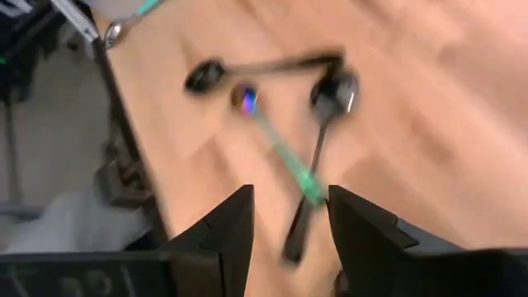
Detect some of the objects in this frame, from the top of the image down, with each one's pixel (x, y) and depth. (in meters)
1. green handled spoon: [116, 29]; 0.450 m
2. black spoon: [209, 73]; 0.338 m
3. black spoon: [333, 96]; 0.267 m
4. green handled spoon: [244, 96]; 0.312 m

